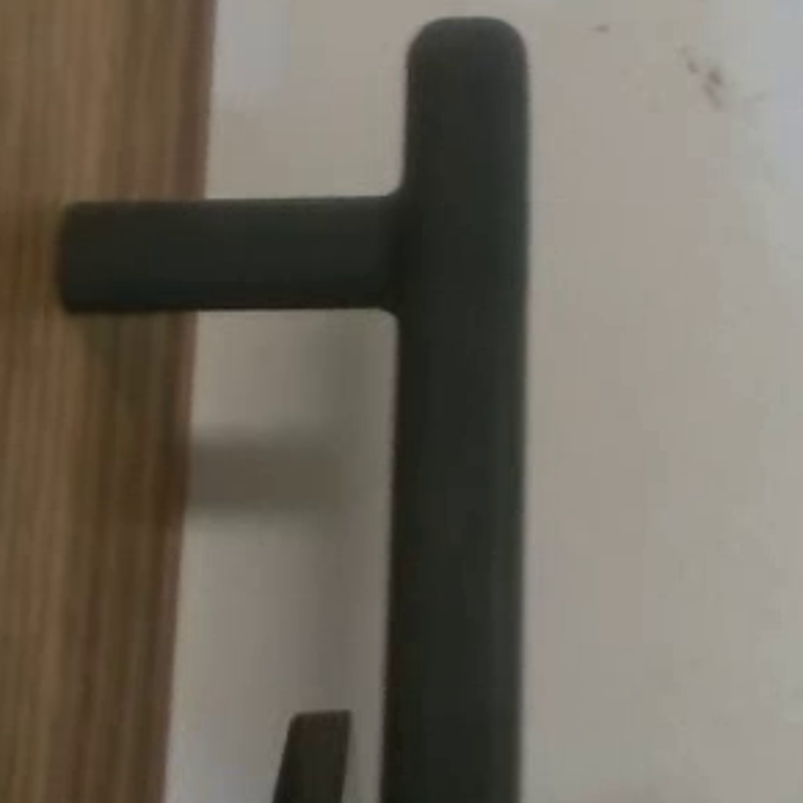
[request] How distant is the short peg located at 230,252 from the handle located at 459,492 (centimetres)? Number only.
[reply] 4.2
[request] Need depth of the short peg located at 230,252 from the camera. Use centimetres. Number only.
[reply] 19.4
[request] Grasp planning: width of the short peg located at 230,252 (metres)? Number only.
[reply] 0.013
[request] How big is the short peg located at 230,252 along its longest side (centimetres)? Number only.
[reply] 4.0
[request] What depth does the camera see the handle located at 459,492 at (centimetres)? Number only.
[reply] 17.7
